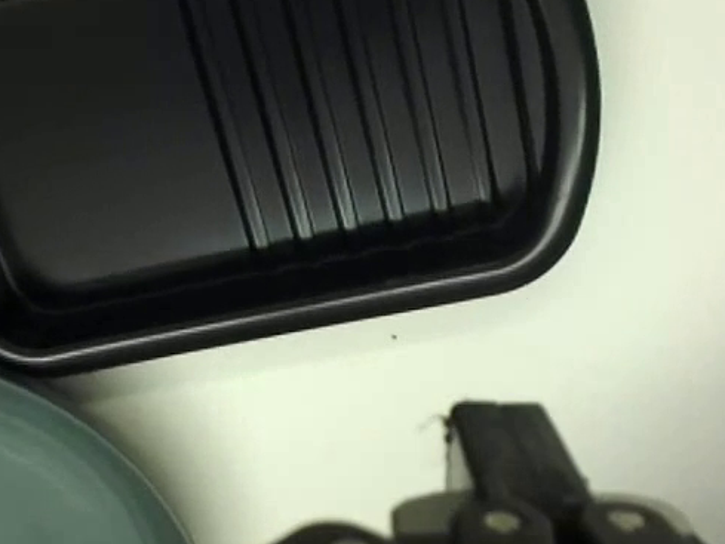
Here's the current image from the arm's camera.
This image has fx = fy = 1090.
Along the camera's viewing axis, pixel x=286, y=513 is 0.47 metres out.
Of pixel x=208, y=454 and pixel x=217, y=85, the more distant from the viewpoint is pixel x=208, y=454.
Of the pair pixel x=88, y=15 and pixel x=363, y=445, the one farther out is pixel x=363, y=445.
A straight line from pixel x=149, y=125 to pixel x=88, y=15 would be 0.04 metres long.
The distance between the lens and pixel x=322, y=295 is 0.40 metres.
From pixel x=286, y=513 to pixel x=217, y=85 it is 0.19 metres.
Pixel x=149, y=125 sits 0.40 metres from the camera.
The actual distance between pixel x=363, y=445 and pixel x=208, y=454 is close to 0.07 metres.
